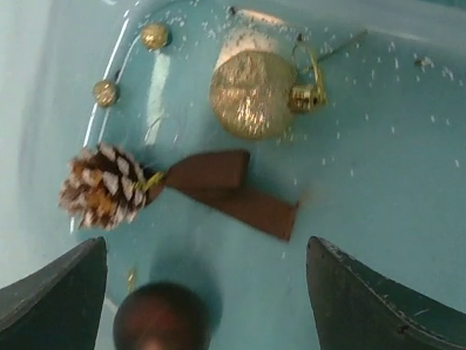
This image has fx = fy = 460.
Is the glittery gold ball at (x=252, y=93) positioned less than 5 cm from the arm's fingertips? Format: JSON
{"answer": false}
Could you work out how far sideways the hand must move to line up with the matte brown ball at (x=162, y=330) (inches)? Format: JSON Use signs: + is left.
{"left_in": 0.8}
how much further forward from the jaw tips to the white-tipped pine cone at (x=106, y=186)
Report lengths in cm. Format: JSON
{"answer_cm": 6.5}
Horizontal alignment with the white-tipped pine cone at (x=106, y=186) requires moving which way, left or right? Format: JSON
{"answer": "left"}
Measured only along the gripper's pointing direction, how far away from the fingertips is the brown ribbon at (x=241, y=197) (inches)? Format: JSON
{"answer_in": 2.1}
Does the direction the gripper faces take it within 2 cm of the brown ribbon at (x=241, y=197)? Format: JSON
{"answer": false}
